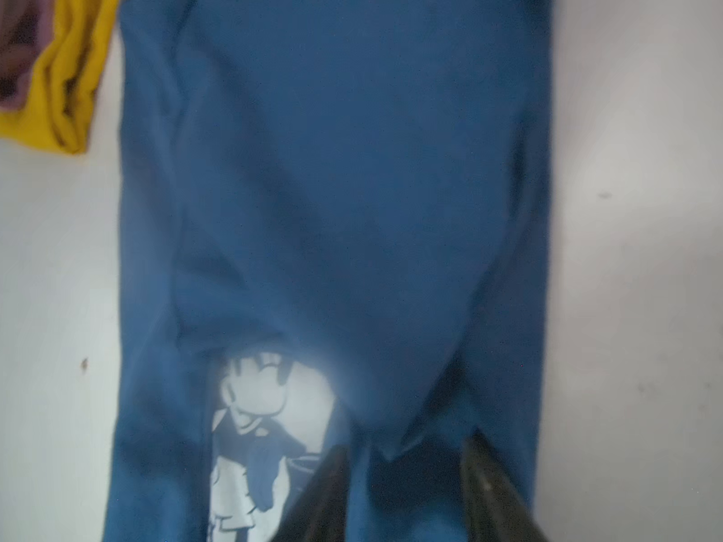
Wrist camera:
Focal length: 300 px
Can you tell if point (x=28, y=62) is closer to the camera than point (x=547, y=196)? No.
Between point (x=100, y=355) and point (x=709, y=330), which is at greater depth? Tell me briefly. The farther one is point (x=100, y=355).
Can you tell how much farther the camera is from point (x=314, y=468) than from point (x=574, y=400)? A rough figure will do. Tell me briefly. Estimated 0.04 m.
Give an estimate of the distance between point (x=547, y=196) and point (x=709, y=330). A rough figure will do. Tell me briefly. 0.05 m
